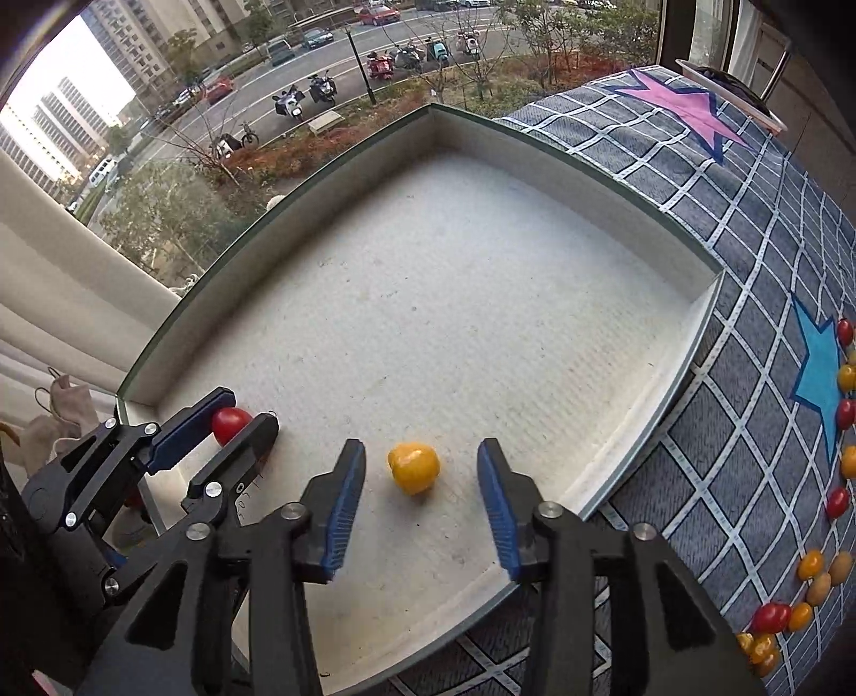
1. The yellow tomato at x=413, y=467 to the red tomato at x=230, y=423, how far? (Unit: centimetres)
about 8.6cm
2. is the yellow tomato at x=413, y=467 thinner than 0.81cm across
no
